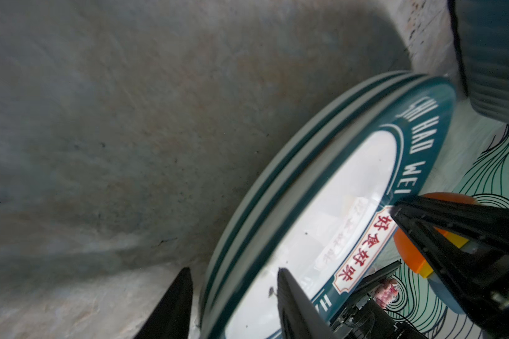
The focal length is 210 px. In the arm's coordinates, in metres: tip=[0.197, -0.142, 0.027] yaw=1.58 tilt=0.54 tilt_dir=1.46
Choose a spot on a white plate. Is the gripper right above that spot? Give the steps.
White plate: at (273, 242)
Where the gripper would land: (210, 240)
Offset right in the image ≈ 0.003 m
Offset up in the image ≈ 0.038 m
Image right, in the arm's axes = (cos(yaw), sin(yaw)) = (cos(1.58), sin(1.58)) = (-0.009, 1.000)
Image up, in the arm's axes = (-sin(yaw), cos(yaw)) = (-1.000, -0.009)
Move = offset right * image right + offset up * image up = 0.003 * (-0.009, 1.000) + 0.038 * (-1.000, -0.009) = (-0.038, 0.003) m
Target = tip + move = (0.197, -0.142) + (-0.038, 0.003) = (0.159, -0.139) m
Length of the move = sqrt((-0.038)^2 + 0.003^2) = 0.038 m
Lined up (within 0.02 m)? 0.038 >= 0.02, so no
